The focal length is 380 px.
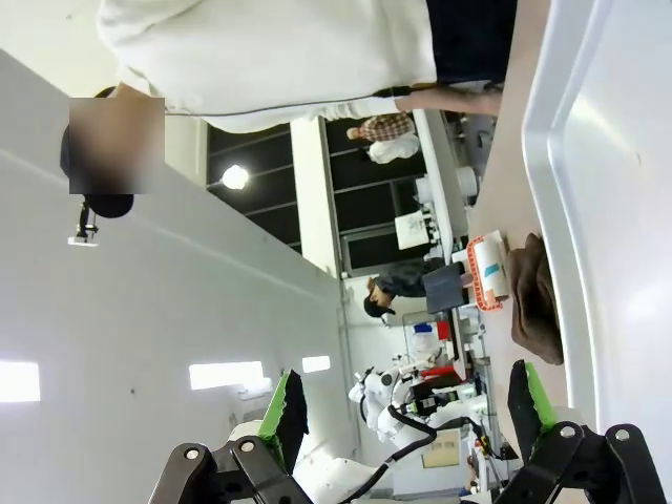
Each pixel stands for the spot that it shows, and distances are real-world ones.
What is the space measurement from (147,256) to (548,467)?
249.6cm

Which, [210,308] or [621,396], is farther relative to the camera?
[210,308]

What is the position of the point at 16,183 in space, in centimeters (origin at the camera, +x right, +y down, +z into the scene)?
(-146.6, -37.5, 132.8)

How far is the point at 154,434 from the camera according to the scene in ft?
6.392

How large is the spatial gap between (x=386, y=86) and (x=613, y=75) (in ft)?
1.466

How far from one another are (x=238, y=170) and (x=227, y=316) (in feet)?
8.845

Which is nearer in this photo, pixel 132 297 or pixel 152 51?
pixel 152 51

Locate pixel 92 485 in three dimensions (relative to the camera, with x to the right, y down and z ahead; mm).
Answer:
(-1173, 1096, 1401)

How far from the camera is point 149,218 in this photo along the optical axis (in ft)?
7.628

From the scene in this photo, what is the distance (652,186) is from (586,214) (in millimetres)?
116

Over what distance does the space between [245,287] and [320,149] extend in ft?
10.698

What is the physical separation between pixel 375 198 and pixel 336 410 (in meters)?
3.264

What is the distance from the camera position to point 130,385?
187.9cm

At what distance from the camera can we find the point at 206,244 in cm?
293.1

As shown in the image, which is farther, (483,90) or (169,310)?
(169,310)

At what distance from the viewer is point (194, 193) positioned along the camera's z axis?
2910 mm

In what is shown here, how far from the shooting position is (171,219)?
2.563 meters

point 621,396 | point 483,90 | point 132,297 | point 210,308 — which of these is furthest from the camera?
point 210,308

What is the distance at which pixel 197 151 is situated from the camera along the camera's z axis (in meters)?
5.865

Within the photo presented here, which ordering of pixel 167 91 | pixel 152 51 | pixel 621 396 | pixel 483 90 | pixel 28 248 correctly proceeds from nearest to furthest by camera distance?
1. pixel 621 396
2. pixel 152 51
3. pixel 167 91
4. pixel 483 90
5. pixel 28 248

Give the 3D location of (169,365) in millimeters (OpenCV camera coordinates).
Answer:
(-1029, 654, 2245)

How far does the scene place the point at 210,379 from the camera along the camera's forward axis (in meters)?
2.631

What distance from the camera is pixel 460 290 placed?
66.8 cm
